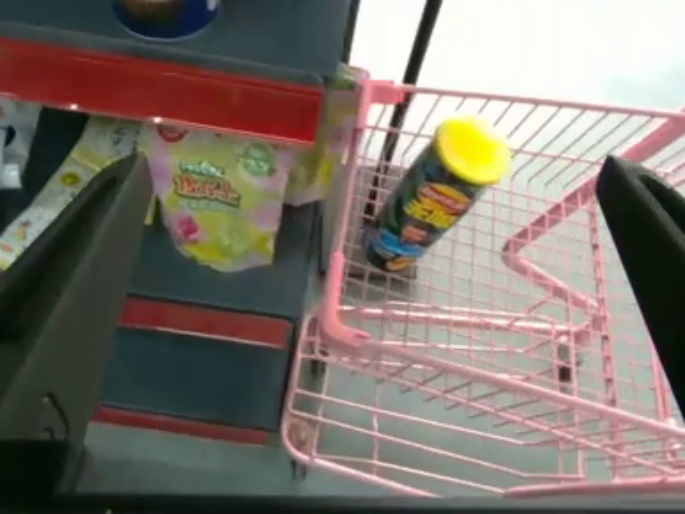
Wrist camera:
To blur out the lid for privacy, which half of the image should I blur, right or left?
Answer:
right
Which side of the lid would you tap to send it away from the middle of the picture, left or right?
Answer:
left
